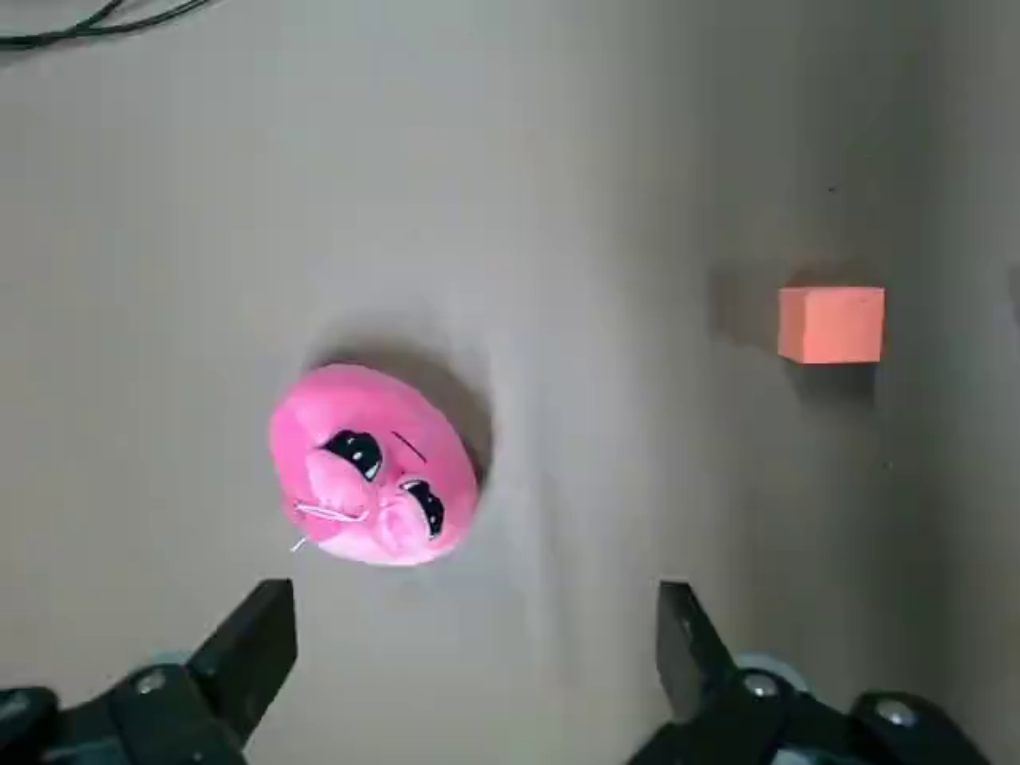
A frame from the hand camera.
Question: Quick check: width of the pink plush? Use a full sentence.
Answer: From the image, the width of the pink plush is estimated at 15.1 cm.

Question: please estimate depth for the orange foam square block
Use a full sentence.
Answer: Looking through the camera, the orange foam square block is about 50.2 cm away.

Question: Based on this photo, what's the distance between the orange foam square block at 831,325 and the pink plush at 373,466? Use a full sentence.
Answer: Between the orange foam square block at 831,325 and the pink plush at 373,466, the distance is 38.0 cm.

